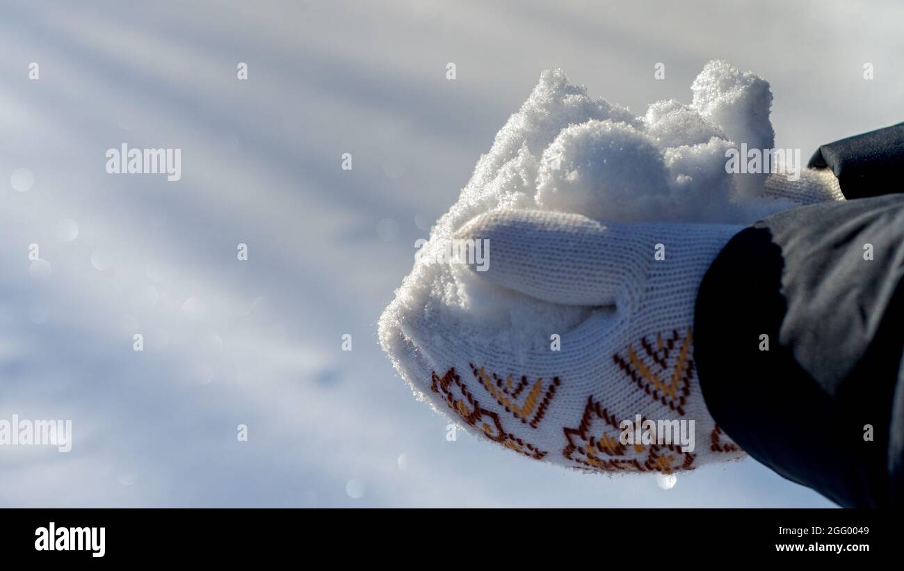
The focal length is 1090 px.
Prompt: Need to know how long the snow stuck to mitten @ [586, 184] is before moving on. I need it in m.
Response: 0.245

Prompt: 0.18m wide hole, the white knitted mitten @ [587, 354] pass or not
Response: Yes.

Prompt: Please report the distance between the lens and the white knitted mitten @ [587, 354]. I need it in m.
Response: 0.541

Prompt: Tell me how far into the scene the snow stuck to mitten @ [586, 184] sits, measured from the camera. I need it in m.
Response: 0.544

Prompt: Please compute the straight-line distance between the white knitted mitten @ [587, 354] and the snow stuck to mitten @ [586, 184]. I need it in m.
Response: 0.085

